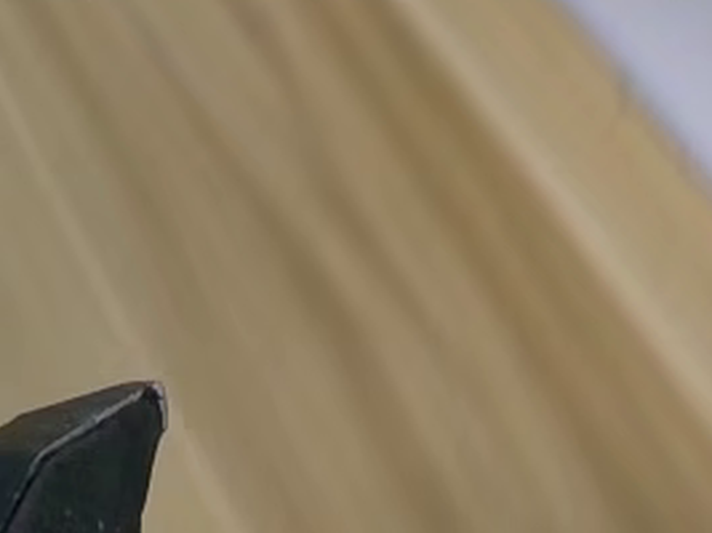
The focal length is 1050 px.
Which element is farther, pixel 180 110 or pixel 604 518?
pixel 180 110

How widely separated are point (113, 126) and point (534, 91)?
14.4 cm

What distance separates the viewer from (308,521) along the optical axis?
11.28 inches

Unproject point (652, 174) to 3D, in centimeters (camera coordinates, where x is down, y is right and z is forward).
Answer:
(-3.1, 10.2, 35.3)

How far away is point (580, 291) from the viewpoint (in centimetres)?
32.8

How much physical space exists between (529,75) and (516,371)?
0.382 ft

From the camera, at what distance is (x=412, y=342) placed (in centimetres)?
31.6

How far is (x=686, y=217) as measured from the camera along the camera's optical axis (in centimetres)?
34.5

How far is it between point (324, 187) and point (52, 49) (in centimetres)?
10.5

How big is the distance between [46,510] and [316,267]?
25.0cm

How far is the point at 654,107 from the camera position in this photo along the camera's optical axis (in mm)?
355

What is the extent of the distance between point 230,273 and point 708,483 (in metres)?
0.156

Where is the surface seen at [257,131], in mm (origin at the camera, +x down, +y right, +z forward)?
(-44, -32, 352)

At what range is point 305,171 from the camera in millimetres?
345

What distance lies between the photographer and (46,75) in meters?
0.356

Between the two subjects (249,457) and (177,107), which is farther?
(177,107)

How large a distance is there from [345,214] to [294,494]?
3.69 inches

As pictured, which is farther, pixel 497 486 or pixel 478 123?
pixel 478 123

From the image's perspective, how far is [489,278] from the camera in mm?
329

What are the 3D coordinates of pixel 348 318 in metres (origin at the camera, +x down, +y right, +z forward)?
(0.016, -0.002, 0.319)

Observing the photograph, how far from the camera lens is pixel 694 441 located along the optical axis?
303 mm
